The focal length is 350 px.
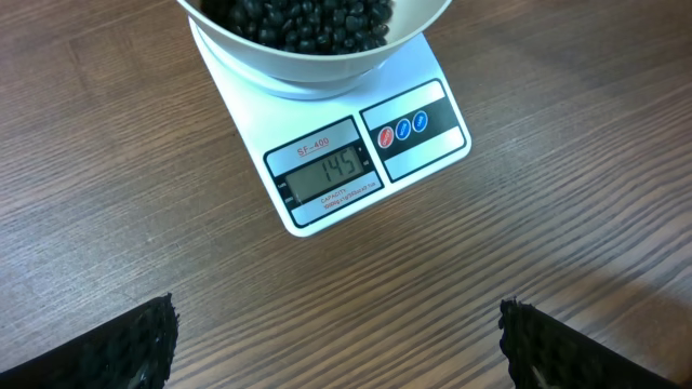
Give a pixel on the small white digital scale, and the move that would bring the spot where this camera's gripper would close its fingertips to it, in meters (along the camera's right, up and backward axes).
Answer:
[427,91], offset (0.059, 0.110, -0.160)

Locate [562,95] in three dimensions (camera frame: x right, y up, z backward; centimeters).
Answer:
(18.7, 8.7, -30.2)

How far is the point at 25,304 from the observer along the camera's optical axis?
0.217m

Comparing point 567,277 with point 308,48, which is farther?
point 567,277

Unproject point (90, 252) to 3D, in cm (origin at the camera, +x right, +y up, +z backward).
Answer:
(-16.7, -3.7, -22.6)

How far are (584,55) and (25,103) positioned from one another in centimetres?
43.7

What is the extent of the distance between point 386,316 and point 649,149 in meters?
0.281

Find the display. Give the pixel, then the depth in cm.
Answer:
[330, 178], 24.1 cm

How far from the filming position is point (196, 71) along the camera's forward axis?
0.250 metres

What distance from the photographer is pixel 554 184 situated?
29.1cm

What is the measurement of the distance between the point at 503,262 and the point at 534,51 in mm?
184

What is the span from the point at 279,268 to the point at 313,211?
0.048 m

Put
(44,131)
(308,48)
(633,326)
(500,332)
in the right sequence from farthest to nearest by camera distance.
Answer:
(633,326), (500,332), (44,131), (308,48)

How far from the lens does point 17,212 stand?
22.2 cm

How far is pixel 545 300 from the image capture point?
0.279 m

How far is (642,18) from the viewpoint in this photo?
32.7 cm

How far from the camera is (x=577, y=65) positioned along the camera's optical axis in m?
0.308

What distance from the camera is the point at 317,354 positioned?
24.4 cm

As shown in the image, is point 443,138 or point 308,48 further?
point 443,138
